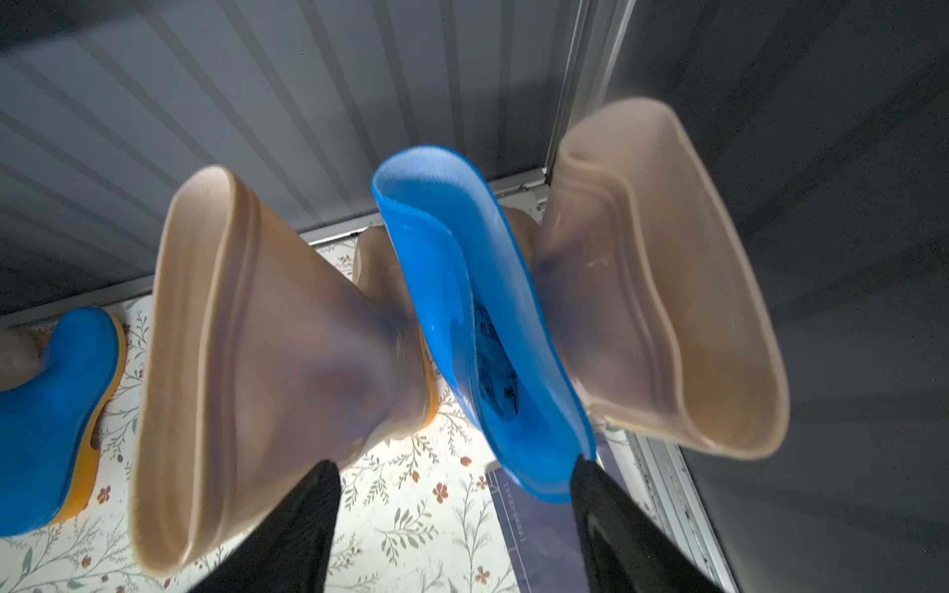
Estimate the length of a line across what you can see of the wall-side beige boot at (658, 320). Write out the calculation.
Real size ~ 14.3 cm
Opposite edges: (581, 121), (709, 452)
Size in pixels = sqrt((709 - 581)**2 + (452 - 121)**2) = 355 px
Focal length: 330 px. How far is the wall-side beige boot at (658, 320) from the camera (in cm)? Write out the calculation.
Depth = focal length * real size / size in pixels = 330 * 14.3 / 355 = 13.3 cm
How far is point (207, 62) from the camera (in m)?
0.287
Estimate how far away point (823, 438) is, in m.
0.212
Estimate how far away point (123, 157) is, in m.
0.345
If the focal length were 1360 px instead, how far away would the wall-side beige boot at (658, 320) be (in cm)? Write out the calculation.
Depth = focal length * real size / size in pixels = 1360 * 14.3 / 355 = 54.8 cm
